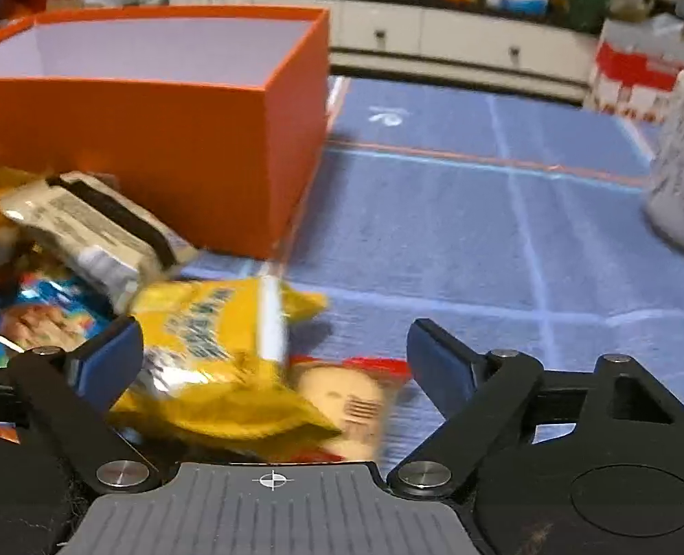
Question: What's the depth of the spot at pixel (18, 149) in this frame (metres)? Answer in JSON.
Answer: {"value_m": 0.264}

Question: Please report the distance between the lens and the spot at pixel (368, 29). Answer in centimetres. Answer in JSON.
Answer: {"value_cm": 139.7}

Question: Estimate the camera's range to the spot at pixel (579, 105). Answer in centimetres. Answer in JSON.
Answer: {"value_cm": 141.3}

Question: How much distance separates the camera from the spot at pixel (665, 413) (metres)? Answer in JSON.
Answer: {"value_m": 0.073}

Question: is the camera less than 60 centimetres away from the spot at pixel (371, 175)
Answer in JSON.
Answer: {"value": true}

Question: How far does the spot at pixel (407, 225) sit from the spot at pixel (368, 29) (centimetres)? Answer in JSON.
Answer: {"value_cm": 128.1}

